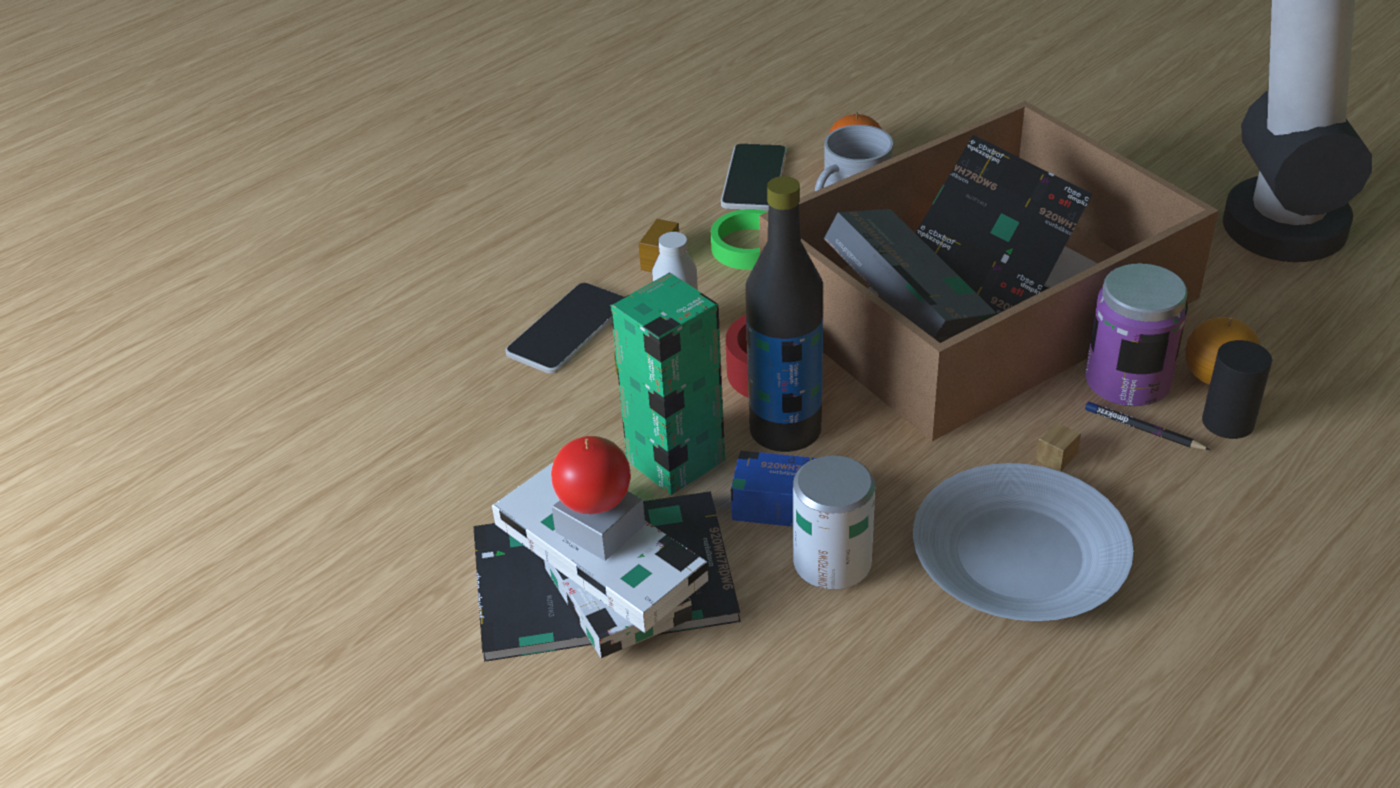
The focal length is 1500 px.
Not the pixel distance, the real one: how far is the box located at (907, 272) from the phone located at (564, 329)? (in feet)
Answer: 1.3 feet
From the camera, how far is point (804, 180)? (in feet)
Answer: 6.3 feet
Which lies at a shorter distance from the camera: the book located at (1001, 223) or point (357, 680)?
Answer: Point (357, 680)
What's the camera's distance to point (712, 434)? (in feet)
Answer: 4.9 feet
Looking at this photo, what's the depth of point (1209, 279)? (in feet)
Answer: 5.7 feet
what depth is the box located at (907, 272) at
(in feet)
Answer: 5.2 feet
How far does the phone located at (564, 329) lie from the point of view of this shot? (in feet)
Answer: 5.6 feet
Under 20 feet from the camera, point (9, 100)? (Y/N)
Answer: Y
